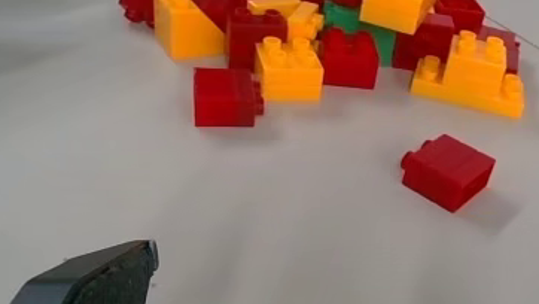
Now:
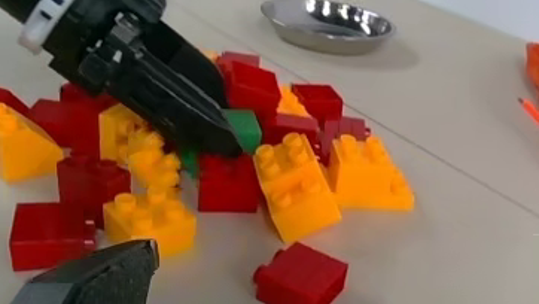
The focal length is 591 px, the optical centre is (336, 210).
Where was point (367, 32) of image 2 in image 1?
out of view
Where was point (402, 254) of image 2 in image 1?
out of view
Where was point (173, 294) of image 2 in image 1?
[323, 170]
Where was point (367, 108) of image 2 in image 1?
[516, 25]
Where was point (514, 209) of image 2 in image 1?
out of view
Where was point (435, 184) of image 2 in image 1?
out of view
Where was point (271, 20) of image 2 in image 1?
out of view
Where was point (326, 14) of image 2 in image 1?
out of view
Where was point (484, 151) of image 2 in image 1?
out of view
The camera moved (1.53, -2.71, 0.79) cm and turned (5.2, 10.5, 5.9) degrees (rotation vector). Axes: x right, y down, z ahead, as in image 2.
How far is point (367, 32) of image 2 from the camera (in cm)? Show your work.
Match in image 1: out of view, so can't triangulate
Depth by eye: about 61.9 cm
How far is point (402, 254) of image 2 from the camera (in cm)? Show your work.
Match in image 1: out of view, so can't triangulate
Depth by eye: about 30.8 cm
